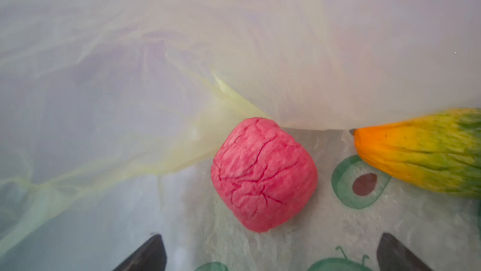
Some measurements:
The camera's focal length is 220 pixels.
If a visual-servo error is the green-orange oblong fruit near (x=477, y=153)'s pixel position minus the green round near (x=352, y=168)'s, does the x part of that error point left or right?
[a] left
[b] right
b
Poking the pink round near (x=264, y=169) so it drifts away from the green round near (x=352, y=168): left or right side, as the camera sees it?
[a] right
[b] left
a
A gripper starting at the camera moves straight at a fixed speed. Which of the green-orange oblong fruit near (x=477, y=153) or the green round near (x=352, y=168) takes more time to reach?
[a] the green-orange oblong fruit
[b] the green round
b
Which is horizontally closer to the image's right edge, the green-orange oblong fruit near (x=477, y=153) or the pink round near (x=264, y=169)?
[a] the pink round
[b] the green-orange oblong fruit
b
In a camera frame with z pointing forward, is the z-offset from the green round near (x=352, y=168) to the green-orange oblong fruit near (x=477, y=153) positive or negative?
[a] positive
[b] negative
b
